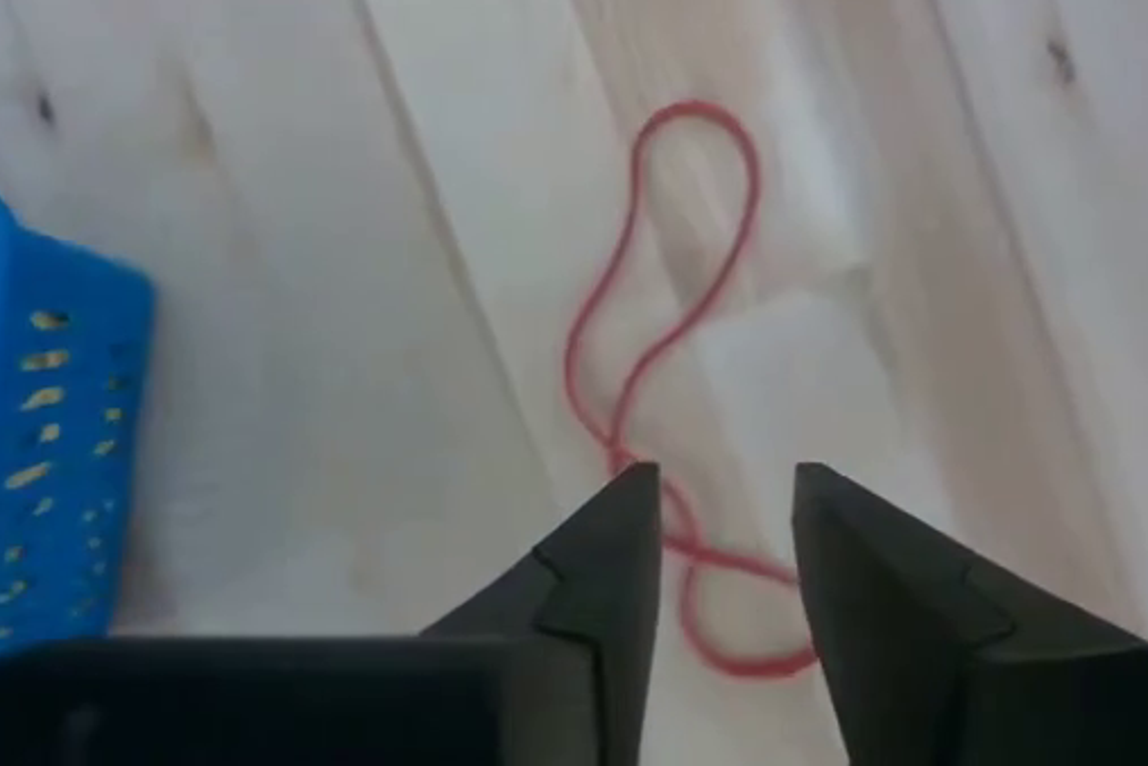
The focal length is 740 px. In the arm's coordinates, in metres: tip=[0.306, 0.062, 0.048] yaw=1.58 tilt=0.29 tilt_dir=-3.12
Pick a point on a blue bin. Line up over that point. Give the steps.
Blue bin: pixel (60, 313)
Going straight down, the gripper lands at: (706, 425)
Gap right in the image ≈ -0.117 m
Gap up in the image ≈ 0.026 m
Image right, in the arm's axes = (cos(yaw), sin(yaw)) = (cos(1.58), sin(1.58)) = (-0.009, 1.000)
Image up, in the arm's axes = (-sin(yaw), cos(yaw)) = (-1.000, -0.009)
Move = gap right × image right + gap up × image up = -0.117 × (-0.009, 1.000) + 0.026 × (-1.000, -0.009) = (-0.025, -0.117) m
Target = tip + move = (0.306, 0.062) + (-0.025, -0.117) = (0.281, -0.055) m
Distance to move = √((-0.025)² + (-0.117)²) = 0.120 m
Lined up already (within 0.02 m)? 0.120 ≥ 0.02, so no
